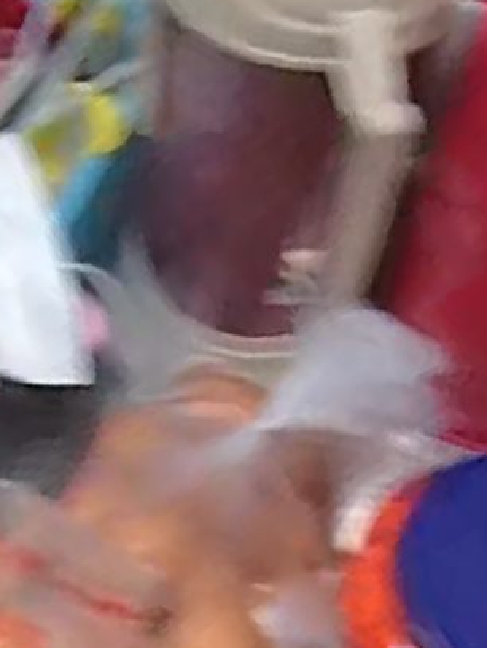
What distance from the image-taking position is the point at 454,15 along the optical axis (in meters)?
0.580

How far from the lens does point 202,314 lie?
0.772 m

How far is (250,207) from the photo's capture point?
0.753 meters

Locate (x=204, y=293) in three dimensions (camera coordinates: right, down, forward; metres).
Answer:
(-0.026, -0.021, 0.769)

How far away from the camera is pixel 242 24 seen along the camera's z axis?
542 millimetres

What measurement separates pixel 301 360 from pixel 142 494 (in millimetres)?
121

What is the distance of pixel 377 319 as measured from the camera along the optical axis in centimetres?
52.1

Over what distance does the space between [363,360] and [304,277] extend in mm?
155

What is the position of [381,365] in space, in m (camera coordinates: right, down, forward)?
(0.061, 0.018, 0.517)

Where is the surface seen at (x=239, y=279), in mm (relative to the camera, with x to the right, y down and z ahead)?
(-3, -30, 772)

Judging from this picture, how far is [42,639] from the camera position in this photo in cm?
58.5

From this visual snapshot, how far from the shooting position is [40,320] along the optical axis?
0.631 meters

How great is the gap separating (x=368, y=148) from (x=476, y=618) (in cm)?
21.4

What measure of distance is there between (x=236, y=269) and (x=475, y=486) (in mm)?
290

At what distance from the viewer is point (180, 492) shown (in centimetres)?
58.6

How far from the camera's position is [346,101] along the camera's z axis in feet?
1.773
